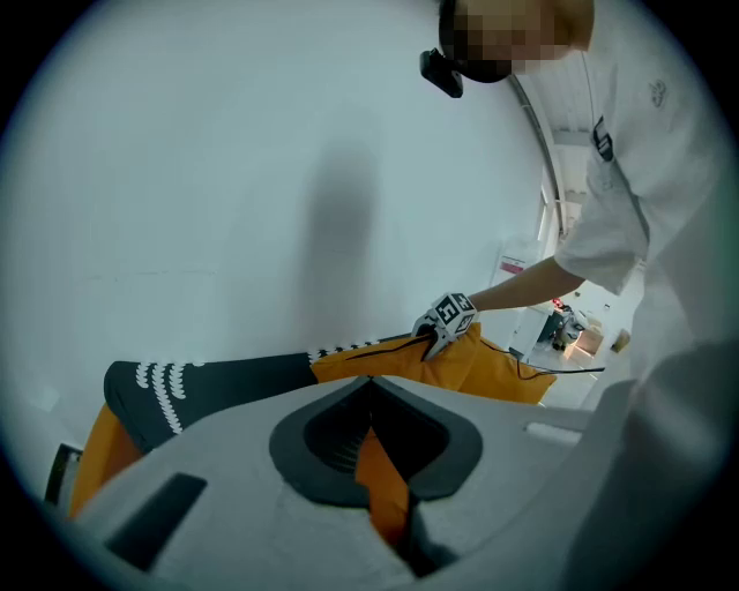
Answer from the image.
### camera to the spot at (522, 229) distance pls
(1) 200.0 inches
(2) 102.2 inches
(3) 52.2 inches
(3) 52.2 inches

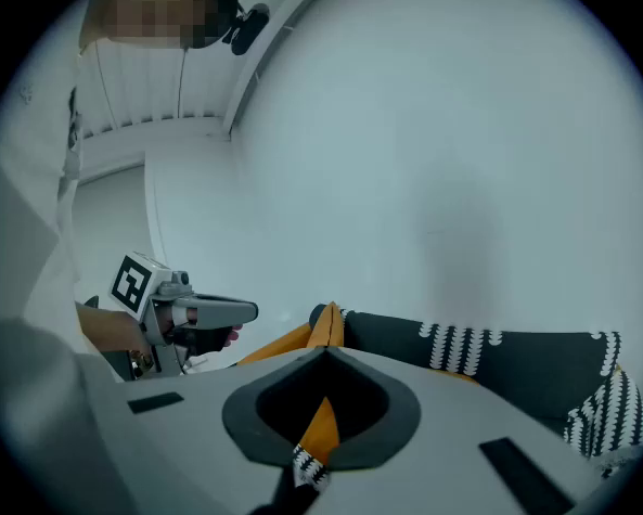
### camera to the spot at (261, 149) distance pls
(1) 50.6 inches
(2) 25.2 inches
(1) 50.6 inches

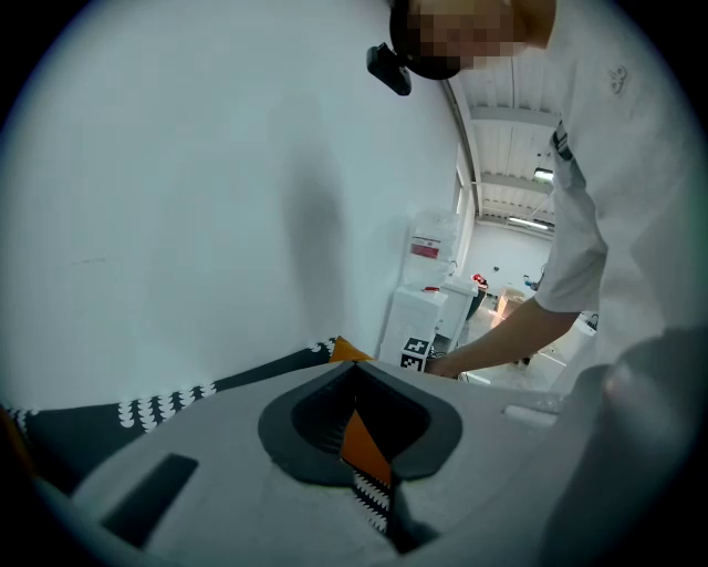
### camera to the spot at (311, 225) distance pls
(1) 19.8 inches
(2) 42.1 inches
(1) 19.8 inches

